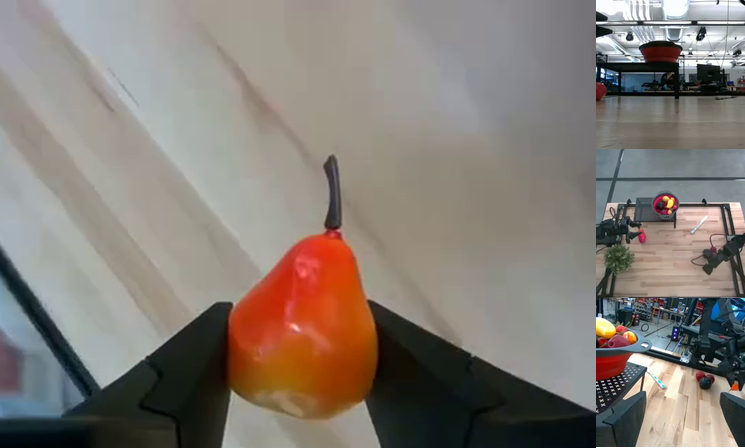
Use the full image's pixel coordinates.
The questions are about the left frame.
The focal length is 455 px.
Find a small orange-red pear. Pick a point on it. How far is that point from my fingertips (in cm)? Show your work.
Where the fingertips would meet: pixel (302, 325), depth ≈ 10.9 cm
Small orange-red pear: pixel (302, 335), depth ≈ 8.0 cm
Ahead = object depth − fingertip depth = 8.0 − 10.9 = -2.9 cm
Right of the fingertips ≈ -0.3 cm
Down from the fingertips ≈ -0.3 cm
Total distance = √(ahead² + right² + down²) = √((-2.9)² + (-0.3)² + (-0.3)²) = 2.9 cm
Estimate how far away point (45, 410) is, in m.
0.27
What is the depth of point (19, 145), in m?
0.23
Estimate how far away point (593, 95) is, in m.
0.10
